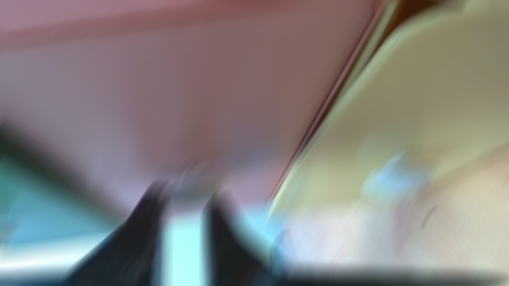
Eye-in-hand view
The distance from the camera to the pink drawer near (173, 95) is 3.4 inches.
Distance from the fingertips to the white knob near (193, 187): 0.5 inches.
